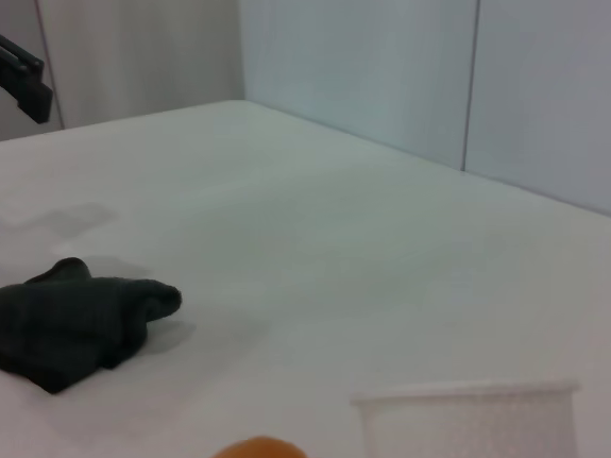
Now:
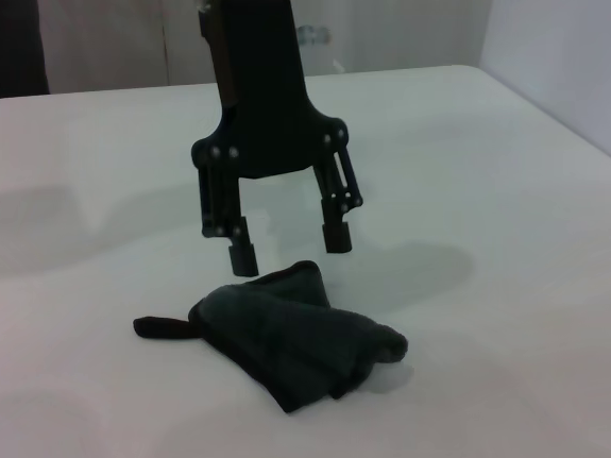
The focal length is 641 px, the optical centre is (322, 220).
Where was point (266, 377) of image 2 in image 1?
[26, 368]
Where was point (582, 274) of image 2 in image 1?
[354, 222]
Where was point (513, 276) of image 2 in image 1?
[291, 236]
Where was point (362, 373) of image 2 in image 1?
[137, 337]
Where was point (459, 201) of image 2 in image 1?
[235, 193]
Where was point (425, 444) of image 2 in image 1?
[211, 381]
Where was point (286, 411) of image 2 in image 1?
[52, 393]
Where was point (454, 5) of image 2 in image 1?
[220, 63]
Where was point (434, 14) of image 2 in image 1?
[204, 76]
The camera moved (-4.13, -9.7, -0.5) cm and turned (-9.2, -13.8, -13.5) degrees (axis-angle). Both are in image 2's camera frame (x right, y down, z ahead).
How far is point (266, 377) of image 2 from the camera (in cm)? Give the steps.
Same point in image 1: (26, 368)
Lens distortion: small
Without the rotation = (26, 368) rotated by (9.2, 13.8, 13.5) degrees = (188, 207)
Parallax in y = 207 - 377 = -170 px
Pixels from centre = 207 - 220 = -13 px
Depth = (focal length · move down - pixels from centre · move ahead) / parallax = (641 · (-9.7) - (-13) · (-0.5)) / (-170) = (-6217.7 - 6.5) / (-170) = -6224.2 / (-170) = 36.6 cm
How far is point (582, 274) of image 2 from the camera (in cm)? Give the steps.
Same point in image 1: (354, 222)
Lens distortion: small
Without the rotation = (354, 222) rotated by (9.2, 13.8, 13.5) degrees = (525, 143)
Parallax in y = 143 - 274 = -131 px
Pixels from centre = 143 - 220 = -77 px
Depth = (focal length · move down - pixels from centre · move ahead) / parallax = (641 · (-9.7) - (-77) · (-0.5)) / (-131) = (-6217.7 - 38.5) / (-131) = -6256.2 / (-131) = 47.8 cm
